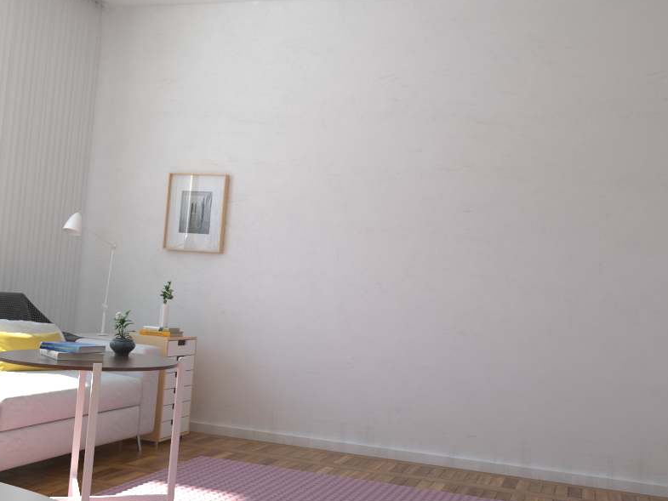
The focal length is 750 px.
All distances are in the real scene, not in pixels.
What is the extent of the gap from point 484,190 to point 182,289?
2126 mm

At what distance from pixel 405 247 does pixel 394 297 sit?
0.32 metres

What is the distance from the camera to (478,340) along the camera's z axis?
447 centimetres

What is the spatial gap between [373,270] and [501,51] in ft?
5.09

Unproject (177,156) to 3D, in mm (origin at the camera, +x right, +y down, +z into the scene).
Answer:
(-1073, -648, 5255)

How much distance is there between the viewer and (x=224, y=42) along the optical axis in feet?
17.1

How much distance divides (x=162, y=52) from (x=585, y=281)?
3.26 meters

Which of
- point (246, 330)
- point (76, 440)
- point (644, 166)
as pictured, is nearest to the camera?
point (76, 440)

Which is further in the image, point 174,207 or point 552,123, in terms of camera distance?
point 174,207

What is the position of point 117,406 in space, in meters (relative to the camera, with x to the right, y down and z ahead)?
(-1.13, 0.82, 4.00)

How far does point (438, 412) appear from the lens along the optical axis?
452cm

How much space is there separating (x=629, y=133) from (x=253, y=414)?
9.50 ft

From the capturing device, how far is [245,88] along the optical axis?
5.13 meters

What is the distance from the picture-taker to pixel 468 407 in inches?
176

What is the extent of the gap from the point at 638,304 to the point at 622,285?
137 millimetres

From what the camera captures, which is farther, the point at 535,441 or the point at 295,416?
the point at 295,416

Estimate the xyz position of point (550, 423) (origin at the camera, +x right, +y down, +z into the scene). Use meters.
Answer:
(1.26, 1.00, 4.30)

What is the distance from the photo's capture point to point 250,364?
4946 millimetres

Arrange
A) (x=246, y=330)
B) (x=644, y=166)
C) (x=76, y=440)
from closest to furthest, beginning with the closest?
(x=76, y=440), (x=644, y=166), (x=246, y=330)

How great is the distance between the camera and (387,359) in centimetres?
465

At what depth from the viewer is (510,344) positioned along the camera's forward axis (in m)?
4.41

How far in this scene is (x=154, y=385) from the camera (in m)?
4.32

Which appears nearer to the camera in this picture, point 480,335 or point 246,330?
point 480,335
